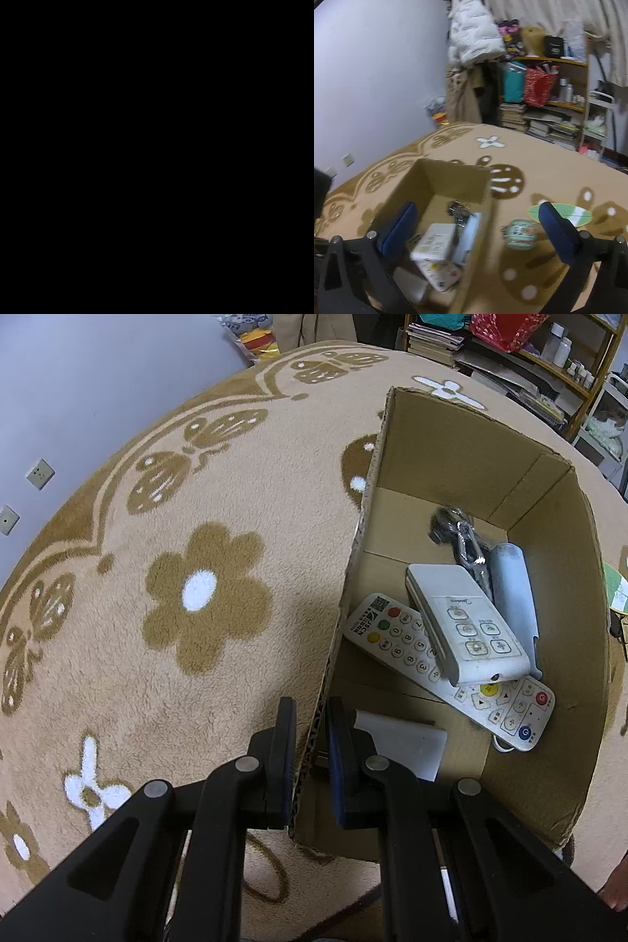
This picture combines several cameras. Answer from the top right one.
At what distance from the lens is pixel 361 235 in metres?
0.241

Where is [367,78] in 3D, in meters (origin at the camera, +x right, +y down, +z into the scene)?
(-0.806, -0.614, 0.826)

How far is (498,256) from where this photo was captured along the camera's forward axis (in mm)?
208

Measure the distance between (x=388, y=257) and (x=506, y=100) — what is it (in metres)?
1.171

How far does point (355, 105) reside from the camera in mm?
843

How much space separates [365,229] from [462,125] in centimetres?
57.7

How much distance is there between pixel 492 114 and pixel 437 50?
82.6 cm

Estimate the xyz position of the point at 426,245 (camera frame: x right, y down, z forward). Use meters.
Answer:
(-0.067, 0.128, 0.185)

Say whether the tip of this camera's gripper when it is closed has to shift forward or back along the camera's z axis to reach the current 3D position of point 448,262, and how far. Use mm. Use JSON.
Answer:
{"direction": "forward", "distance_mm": 30}

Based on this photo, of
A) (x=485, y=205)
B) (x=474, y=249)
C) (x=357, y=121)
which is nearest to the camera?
(x=474, y=249)

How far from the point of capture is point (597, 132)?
708mm

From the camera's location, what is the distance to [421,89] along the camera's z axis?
118.7cm

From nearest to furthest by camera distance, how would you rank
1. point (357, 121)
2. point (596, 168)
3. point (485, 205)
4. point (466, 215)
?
1. point (485, 205)
2. point (466, 215)
3. point (596, 168)
4. point (357, 121)

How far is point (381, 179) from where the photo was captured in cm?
41.4

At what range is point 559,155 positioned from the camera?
1.305ft

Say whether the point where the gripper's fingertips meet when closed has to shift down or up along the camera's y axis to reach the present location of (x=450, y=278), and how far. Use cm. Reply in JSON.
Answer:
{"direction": "down", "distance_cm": 10.7}

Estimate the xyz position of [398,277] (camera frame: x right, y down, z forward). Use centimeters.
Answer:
(-12.0, 19.1, 15.8)

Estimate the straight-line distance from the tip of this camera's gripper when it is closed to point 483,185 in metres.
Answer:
0.131

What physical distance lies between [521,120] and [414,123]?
92.3 centimetres

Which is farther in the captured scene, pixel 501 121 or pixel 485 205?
pixel 501 121

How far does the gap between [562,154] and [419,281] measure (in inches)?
18.97

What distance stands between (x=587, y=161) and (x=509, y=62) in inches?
34.97

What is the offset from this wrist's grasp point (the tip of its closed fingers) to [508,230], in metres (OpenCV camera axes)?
(0.054, 0.083, 0.093)

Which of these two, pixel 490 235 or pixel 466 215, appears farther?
pixel 466 215

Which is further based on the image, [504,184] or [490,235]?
[504,184]

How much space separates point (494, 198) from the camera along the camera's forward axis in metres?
0.306

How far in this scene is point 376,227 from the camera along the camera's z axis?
0.542 feet
